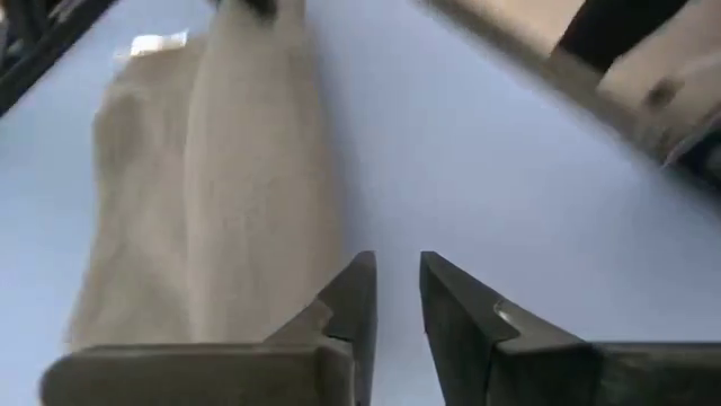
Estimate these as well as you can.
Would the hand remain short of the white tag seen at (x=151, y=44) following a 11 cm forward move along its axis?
yes

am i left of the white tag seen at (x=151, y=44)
no

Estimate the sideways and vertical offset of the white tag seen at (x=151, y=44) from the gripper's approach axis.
16.9 cm to the left; 7.7 cm up

